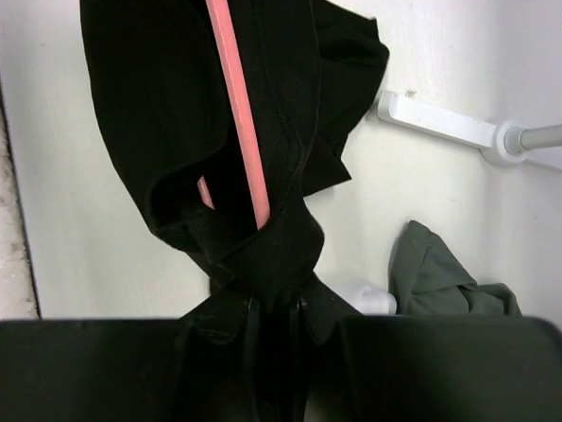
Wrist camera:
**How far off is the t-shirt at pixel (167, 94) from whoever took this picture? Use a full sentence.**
The z-distance from the camera to the t-shirt at pixel (167, 94) is 127 mm.

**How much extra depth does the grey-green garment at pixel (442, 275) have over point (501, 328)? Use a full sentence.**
The camera's distance to the grey-green garment at pixel (442, 275) is greater than its distance to point (501, 328) by 400 mm.

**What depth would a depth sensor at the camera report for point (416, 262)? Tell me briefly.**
The distance between the lens and point (416, 262) is 434 mm.

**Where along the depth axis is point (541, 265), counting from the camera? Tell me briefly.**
The range from the camera to point (541, 265) is 506 mm.

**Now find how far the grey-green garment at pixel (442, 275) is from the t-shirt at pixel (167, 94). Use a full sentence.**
The distance of the t-shirt at pixel (167, 94) from the grey-green garment at pixel (442, 275) is about 399 mm.

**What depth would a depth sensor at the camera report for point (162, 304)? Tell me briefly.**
The distance between the lens and point (162, 304) is 389 mm.

